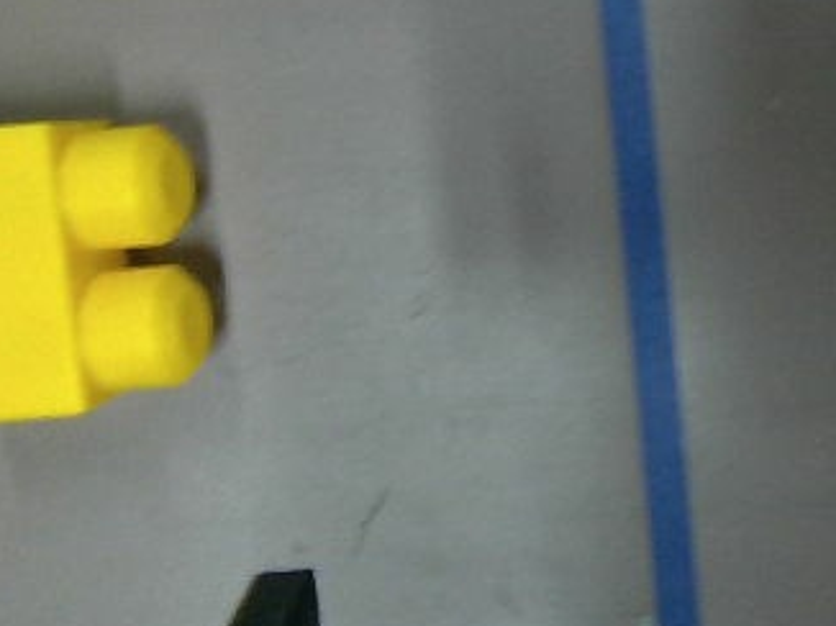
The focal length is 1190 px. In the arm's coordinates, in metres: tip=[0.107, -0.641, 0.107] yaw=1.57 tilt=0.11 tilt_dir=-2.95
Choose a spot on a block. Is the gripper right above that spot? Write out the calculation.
Block: at (29, 319)
Going straight down, the gripper lands at: (666, 406)
Error right in the picture ≈ -0.130 m
Error up in the picture ≈ 0.027 m
Picture right, in the arm's axes = (cos(yaw), sin(yaw)) = (cos(1.57), sin(1.57)) = (0.001, 1.000)
Picture up, in the arm's axes = (-sin(yaw), cos(yaw)) = (-1.000, 0.001)
Move = error right * picture right + error up * picture up = -0.130 * (0.001, 1.000) + 0.027 * (-1.000, 0.001) = (-0.027, -0.130) m
Goal = tip + move = (0.107, -0.641) + (-0.027, -0.130) = (0.080, -0.771) m
Length of the move = sqrt((-0.027)^2 + (-0.130)^2) = 0.133 m
Lined up (within 0.02 m)? 0.133 >= 0.02, so no
